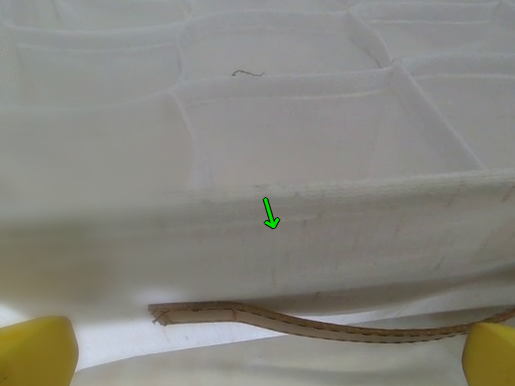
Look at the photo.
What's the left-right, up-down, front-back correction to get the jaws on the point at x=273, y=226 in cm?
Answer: right: 0.1 cm; up: 3.3 cm; back: 0.2 cm
